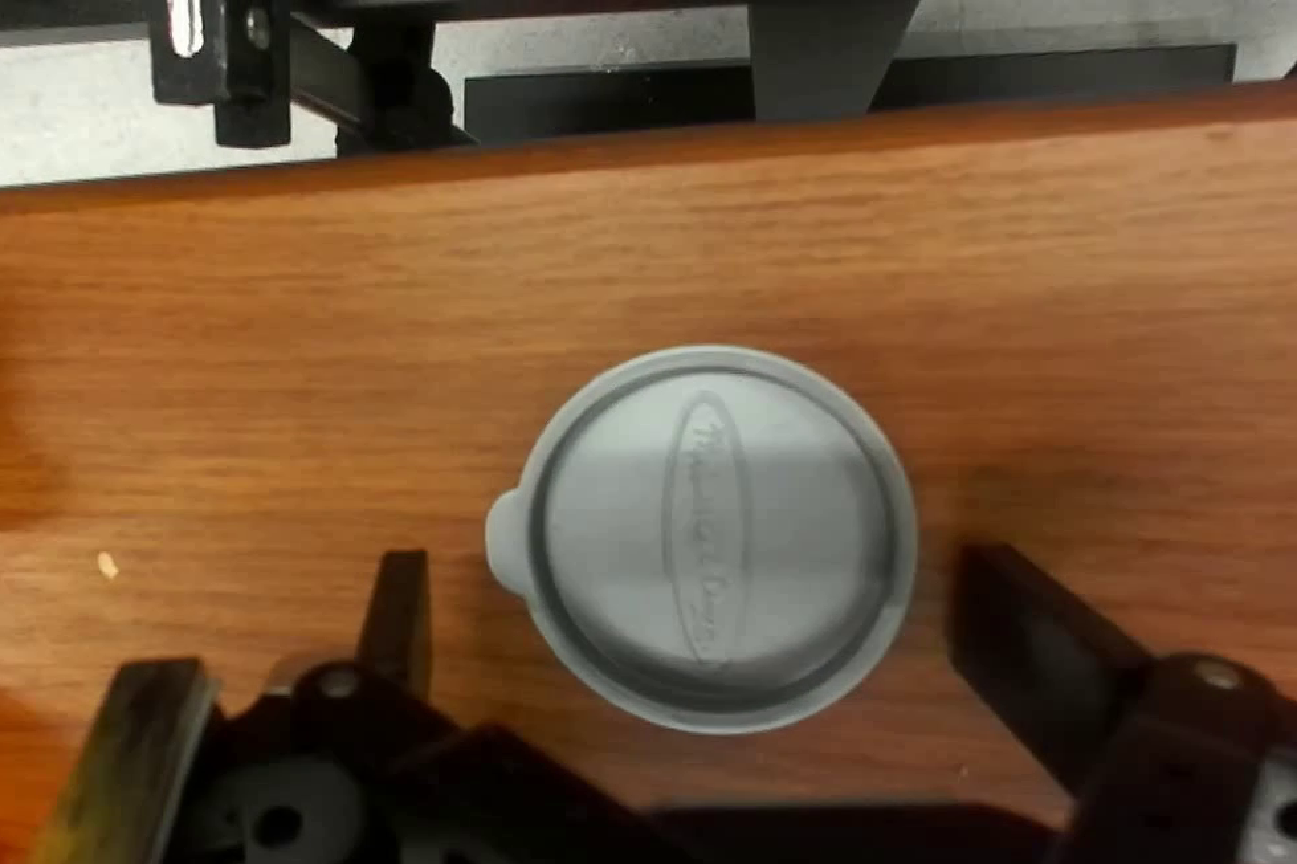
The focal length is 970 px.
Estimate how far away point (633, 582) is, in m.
0.168
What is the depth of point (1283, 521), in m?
0.142
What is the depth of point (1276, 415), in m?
0.140
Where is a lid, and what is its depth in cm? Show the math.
Position in the image: (702, 532)
Opposite edges: (549, 426), (883, 651)
Size in pixels = √((883 − 549)² + (651 − 426)²) = 403 px
Physical size ≈ 6.5 cm
Depth = focal length × physical size ÷ size in pixels = 970 × 6.5 ÷ 403 = 15.6 cm
